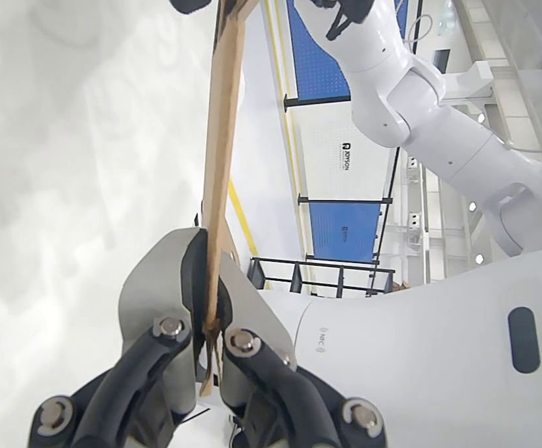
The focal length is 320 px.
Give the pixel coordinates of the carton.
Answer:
[219, 137]

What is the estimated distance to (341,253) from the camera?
4.609 metres

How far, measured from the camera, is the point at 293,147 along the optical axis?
386.8cm

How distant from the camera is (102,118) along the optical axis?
0.279 meters

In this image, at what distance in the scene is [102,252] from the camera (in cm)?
28.4

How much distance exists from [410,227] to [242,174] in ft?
12.803

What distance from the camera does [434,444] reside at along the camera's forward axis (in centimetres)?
35.9

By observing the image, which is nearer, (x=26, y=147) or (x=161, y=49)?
(x=26, y=147)

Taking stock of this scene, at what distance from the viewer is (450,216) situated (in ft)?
17.673

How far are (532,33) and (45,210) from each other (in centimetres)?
617.7

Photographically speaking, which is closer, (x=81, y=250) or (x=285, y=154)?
(x=81, y=250)

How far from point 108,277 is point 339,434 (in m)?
0.287

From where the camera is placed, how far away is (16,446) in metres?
0.183

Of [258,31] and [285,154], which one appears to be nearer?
[258,31]

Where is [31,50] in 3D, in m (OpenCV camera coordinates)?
(-0.170, -0.127, 0.205)

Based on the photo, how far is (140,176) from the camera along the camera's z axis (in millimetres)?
342

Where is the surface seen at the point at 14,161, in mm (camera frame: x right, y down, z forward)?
(-177, -46, 193)

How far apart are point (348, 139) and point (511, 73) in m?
3.087
